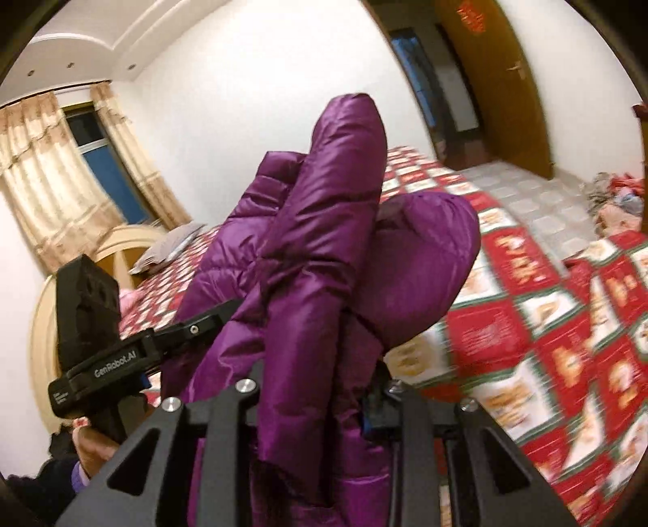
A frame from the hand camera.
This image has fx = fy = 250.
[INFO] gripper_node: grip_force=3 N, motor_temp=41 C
Which is nearest the camera out of the jacket located at (x=324, y=243) and pixel (x=506, y=178)? Answer: jacket located at (x=324, y=243)
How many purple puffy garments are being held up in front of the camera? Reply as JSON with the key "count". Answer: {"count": 1}
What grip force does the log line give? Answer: 3 N
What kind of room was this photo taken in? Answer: It was taken in a bedroom.
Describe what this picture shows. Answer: A gripper holds up a purple puffy garment in front of a bed with a red, white and green patterned cover, with curtains on the left and an open brown door at the back.
What is the distance between the camera and the spot located at (x=170, y=247), in metres? Answer: 1.37
how far is the spot located at (x=170, y=247) from the jacket located at (x=324, y=243) in real life
Measure in metres. Answer: 1.60
